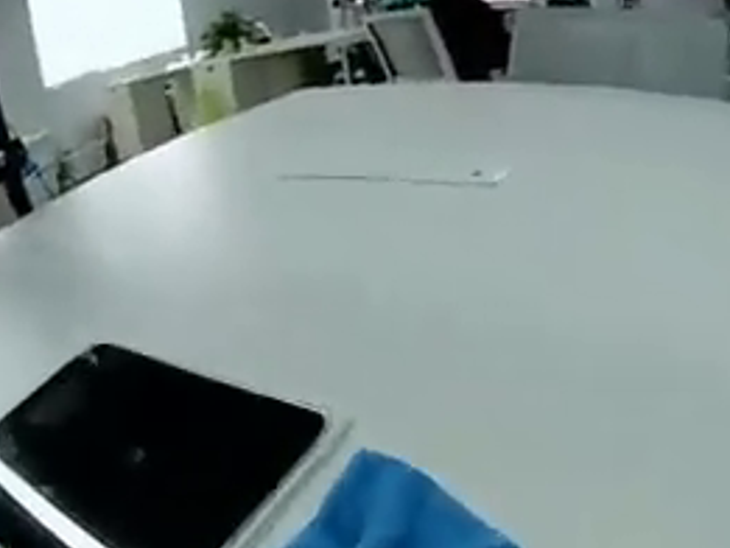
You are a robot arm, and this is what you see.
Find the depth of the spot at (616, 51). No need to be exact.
Approximately 1119 millimetres

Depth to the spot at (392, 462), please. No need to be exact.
Approximately 229 millimetres

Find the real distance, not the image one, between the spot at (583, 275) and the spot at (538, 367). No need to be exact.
Approximately 117 millimetres

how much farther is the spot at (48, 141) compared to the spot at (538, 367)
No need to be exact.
Approximately 4111 millimetres

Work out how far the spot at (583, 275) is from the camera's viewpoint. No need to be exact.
Approximately 393 millimetres

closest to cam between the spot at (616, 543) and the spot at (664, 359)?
The spot at (616, 543)

